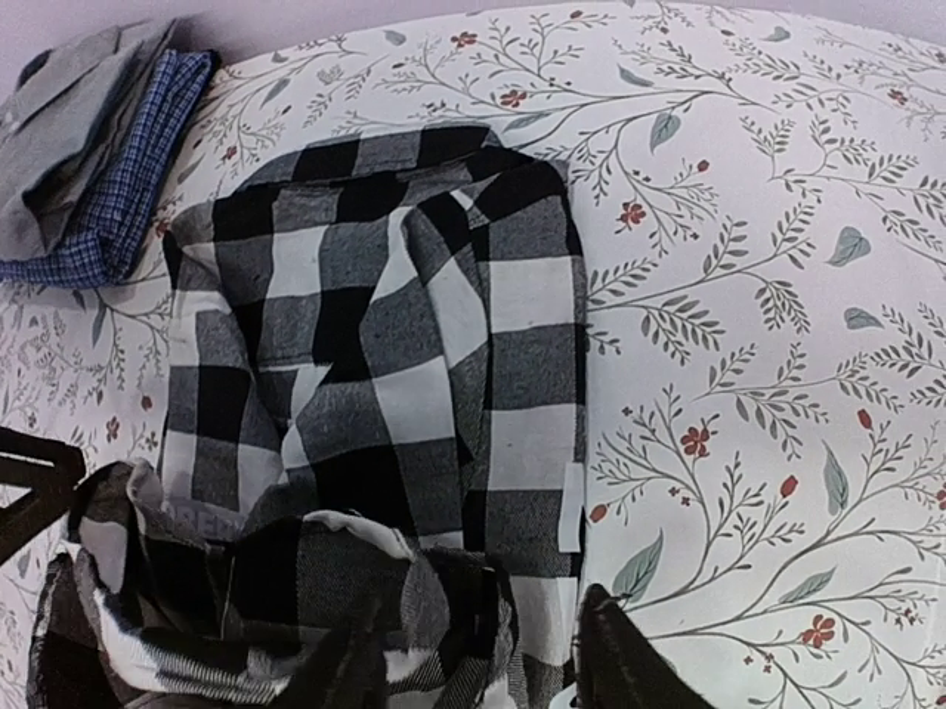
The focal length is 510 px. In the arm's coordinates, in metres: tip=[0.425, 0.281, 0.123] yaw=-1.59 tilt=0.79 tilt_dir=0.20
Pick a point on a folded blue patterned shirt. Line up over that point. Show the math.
Folded blue patterned shirt: at (133, 207)
Spot straight below the gripper: (534, 565)
Gap right in the picture ≈ -0.267 m
Gap up in the picture ≈ 0.217 m
Picture right, in the arm's axes = (cos(yaw), sin(yaw)) = (cos(-1.59), sin(-1.59)) = (-0.019, -1.000)
Picture up, in the arm's axes = (-sin(yaw), cos(yaw)) = (1.000, -0.019)
Move = gap right × picture right + gap up × picture up = -0.267 × (-0.019, -1.000) + 0.217 × (1.000, -0.019) = (0.222, 0.263) m
Target = tip + move = (0.425, 0.281) + (0.222, 0.263) = (0.647, 0.544) m
Length of the move = √(0.222² + 0.263²) = 0.344 m
Lined up before the move (within 0.02 m)? 0.344 ≥ 0.02, so no
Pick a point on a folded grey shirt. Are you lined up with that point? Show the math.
Folded grey shirt: at (74, 118)
Spot straight below the gripper: (534, 565)
Gap right in the picture ≈ -0.296 m
Gap up in the picture ≈ 0.266 m
Picture right, in the arm's axes = (cos(yaw), sin(yaw)) = (cos(-1.59), sin(-1.59)) = (-0.019, -1.000)
Picture up, in the arm's axes = (-sin(yaw), cos(yaw)) = (1.000, -0.019)
Move = gap right × picture right + gap up × picture up = -0.296 × (-0.019, -1.000) + 0.266 × (1.000, -0.019) = (0.272, 0.291) m
Target = tip + move = (0.425, 0.281) + (0.272, 0.291) = (0.697, 0.572) m
Length of the move = √(0.272² + 0.291²) = 0.398 m
Lined up (within 0.02 m)? 0.398 ≥ 0.02, so no
